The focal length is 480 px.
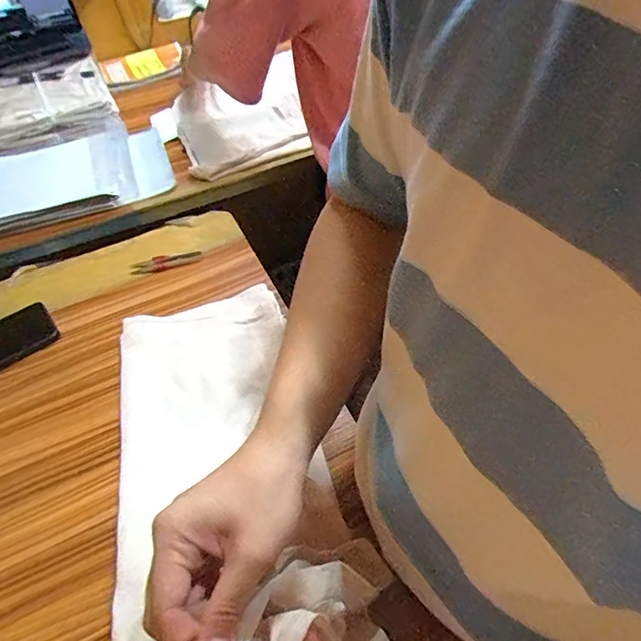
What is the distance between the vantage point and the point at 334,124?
67.6 cm

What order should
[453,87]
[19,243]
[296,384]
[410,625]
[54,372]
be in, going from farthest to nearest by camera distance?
[19,243]
[54,372]
[410,625]
[296,384]
[453,87]

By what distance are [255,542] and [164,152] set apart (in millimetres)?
837

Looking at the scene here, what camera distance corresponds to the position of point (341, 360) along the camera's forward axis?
14.73 inches

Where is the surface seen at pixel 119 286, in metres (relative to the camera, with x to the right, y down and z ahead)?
(-0.278, -0.048, 0.677)

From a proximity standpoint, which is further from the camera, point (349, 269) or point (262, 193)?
point (262, 193)

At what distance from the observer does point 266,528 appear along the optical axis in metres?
0.29

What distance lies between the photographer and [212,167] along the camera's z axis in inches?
33.58

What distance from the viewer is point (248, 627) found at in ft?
0.93

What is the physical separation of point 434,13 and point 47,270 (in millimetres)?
677

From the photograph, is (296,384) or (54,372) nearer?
(296,384)

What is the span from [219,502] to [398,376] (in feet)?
0.45

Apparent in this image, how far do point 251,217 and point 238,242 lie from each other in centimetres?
15.4

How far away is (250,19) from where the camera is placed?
0.62 meters

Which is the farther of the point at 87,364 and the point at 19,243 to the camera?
the point at 19,243

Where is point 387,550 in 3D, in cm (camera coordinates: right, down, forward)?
(5.4, 18.6, 38.9)

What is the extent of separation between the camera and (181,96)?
1031 mm

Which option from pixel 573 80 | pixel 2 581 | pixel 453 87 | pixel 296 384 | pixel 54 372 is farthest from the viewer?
pixel 54 372

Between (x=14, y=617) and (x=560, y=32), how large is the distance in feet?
1.84

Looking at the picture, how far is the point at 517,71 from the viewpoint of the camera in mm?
177

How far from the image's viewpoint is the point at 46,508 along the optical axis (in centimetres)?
48.7

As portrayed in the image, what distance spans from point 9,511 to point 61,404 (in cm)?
11.9

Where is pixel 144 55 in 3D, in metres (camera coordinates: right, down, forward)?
(-0.421, -0.636, 1.163)
